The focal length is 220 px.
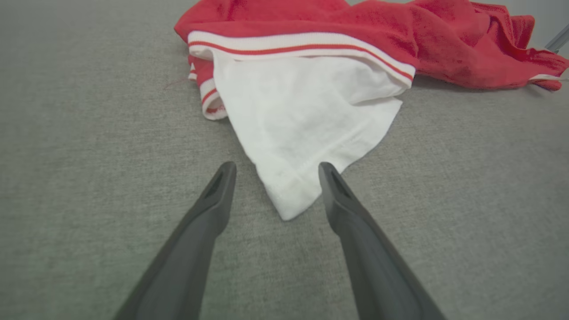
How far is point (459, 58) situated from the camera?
16.4cm

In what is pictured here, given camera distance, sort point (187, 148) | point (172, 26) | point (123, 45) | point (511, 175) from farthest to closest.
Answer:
point (172, 26) > point (123, 45) > point (511, 175) > point (187, 148)

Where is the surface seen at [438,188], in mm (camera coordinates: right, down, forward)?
(98, 21, 134)

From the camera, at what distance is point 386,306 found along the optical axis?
0.170ft

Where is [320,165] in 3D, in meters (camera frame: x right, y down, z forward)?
(0.018, 0.005, 0.101)

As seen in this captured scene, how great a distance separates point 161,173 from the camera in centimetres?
11.6

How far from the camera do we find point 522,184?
0.145 m

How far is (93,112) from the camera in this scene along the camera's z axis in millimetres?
134

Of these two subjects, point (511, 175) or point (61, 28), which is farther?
point (61, 28)

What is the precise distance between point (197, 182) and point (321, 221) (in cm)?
6.8

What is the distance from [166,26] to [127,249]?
209mm

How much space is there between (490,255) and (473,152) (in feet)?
0.240

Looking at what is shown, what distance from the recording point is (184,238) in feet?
0.216

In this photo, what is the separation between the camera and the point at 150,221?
0.337ft

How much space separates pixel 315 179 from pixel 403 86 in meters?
0.097

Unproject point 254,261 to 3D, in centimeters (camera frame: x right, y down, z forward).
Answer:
(-1.3, 5.0, 10.0)

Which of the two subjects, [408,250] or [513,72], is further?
[513,72]

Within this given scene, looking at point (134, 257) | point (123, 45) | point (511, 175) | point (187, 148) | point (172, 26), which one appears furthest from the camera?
point (172, 26)

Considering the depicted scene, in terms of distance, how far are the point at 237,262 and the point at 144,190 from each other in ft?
0.196

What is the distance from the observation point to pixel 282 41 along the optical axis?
144 mm

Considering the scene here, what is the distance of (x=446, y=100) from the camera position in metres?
0.182

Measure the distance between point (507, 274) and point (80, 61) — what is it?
0.321m

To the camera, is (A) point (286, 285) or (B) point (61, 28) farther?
(B) point (61, 28)
